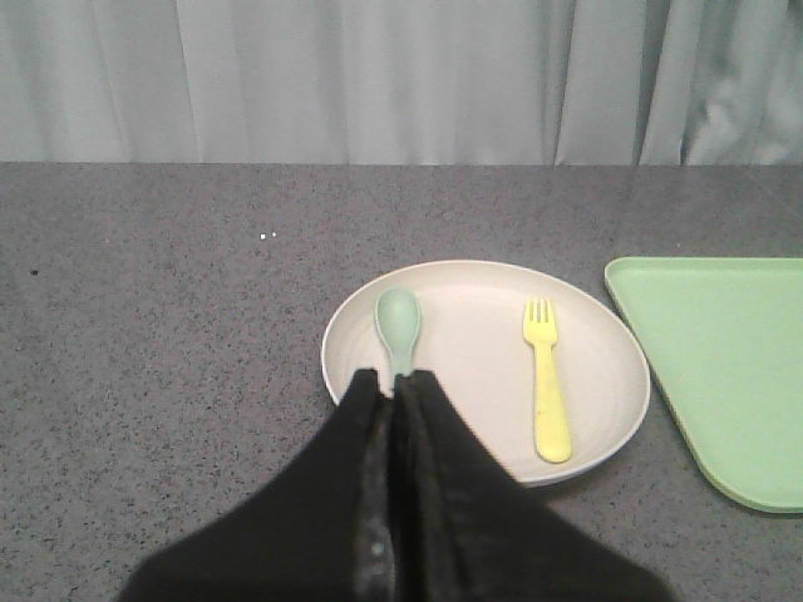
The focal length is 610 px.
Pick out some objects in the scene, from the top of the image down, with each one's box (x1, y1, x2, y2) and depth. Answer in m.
- green cutting board: [605, 257, 803, 513], 0.486 m
- white plate: [321, 261, 650, 485], 0.479 m
- green spoon: [374, 287, 420, 379], 0.477 m
- yellow fork: [523, 298, 572, 463], 0.383 m

